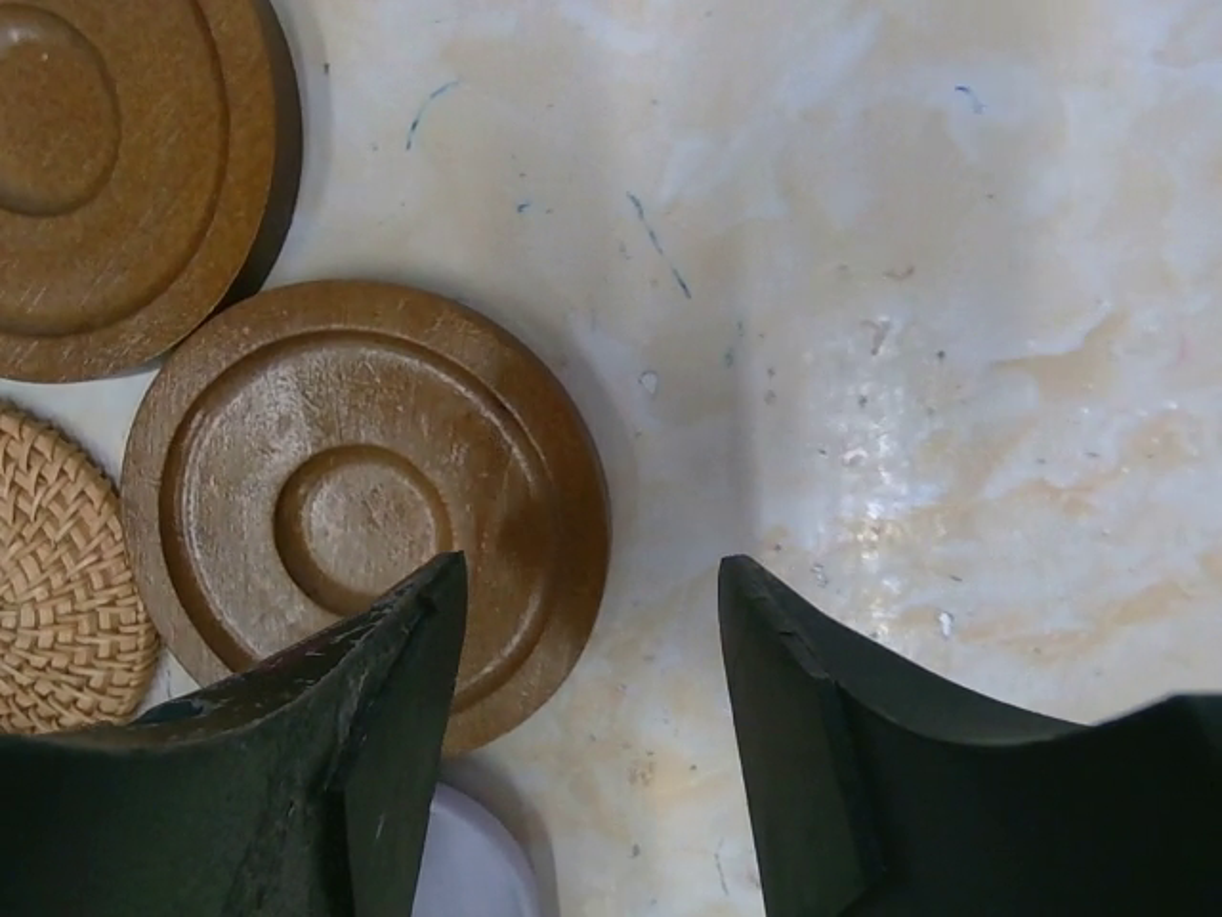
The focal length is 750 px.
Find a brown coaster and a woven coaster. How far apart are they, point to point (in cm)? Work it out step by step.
Brown coaster: pixel (337, 434), depth ≈ 16.3 cm
Woven coaster: pixel (79, 639), depth ≈ 18.1 cm
Gap in the image plane ≈ 8.6 cm
Depth gap = 18.1 - 16.3 = 1.8 cm
Distance = √(gap in the image plane² + depth gap²) = √(8.6² + 1.8²) = 8.8 cm
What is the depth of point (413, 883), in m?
0.11
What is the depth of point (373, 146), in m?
0.15
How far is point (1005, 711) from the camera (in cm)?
7.3
